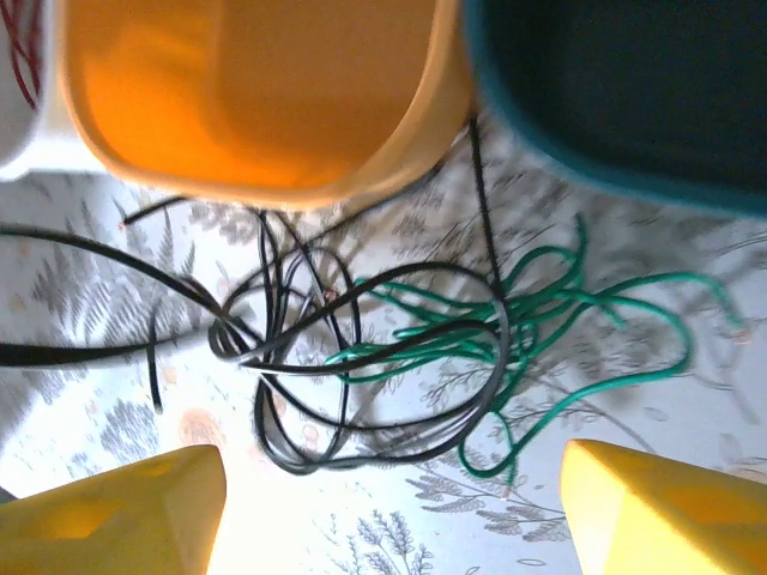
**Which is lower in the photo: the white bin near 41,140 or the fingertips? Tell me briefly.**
In the photo, the fingertips appear lower than the white bin near 41,140.

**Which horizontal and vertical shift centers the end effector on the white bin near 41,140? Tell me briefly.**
Approximately 14.6cm left and 4.5cm up.

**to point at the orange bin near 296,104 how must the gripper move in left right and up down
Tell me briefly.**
Approximately 4.2cm left and 5.7cm up.

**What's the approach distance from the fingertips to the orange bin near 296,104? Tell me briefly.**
16.1cm forward.

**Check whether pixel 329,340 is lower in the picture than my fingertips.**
No.

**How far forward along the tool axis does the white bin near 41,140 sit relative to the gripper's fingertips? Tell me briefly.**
Looks like 13.5cm.

